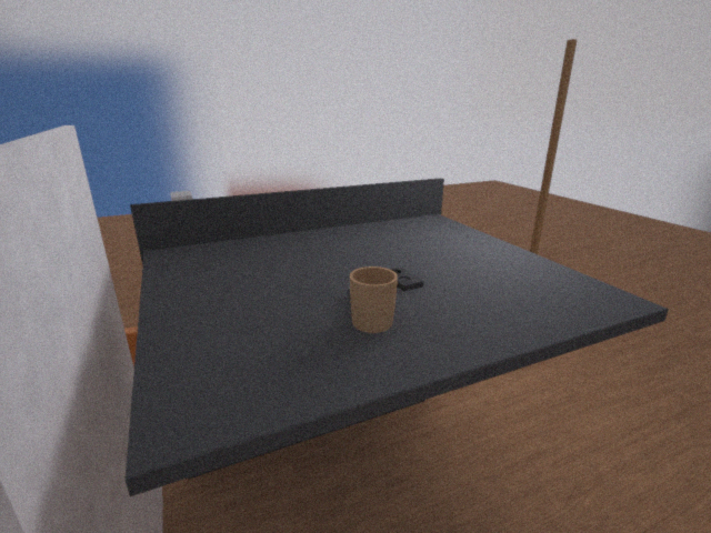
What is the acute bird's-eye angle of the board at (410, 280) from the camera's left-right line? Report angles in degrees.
62
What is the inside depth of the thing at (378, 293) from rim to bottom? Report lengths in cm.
8.6
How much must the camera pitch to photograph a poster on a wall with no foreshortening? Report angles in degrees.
22
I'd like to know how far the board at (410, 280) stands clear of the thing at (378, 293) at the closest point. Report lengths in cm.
11.0
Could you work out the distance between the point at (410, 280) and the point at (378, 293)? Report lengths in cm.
22.3
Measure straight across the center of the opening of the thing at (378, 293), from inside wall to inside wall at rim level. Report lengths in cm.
7.5
